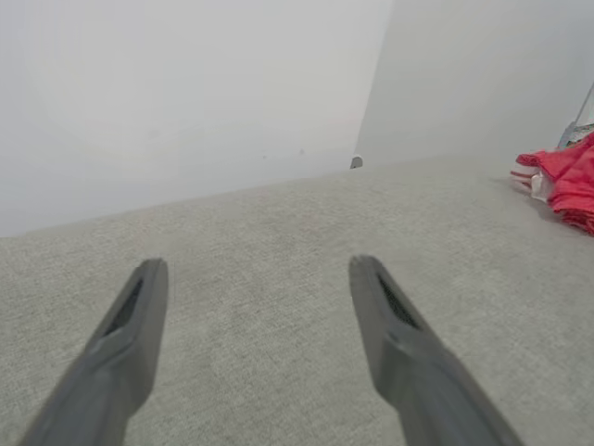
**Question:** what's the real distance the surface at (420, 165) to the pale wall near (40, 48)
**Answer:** 369 mm or so.

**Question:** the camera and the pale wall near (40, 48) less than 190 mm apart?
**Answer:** No.

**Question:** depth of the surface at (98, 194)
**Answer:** 461 mm, roughly.

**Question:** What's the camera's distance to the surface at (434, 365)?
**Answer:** Maybe 72 mm.

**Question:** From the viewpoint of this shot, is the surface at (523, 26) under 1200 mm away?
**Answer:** Yes.

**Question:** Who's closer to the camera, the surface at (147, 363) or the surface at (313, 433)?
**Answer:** The nearer one is the surface at (147, 363).

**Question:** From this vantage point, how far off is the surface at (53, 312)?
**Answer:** The surface at (53, 312) sits about 213 mm away.

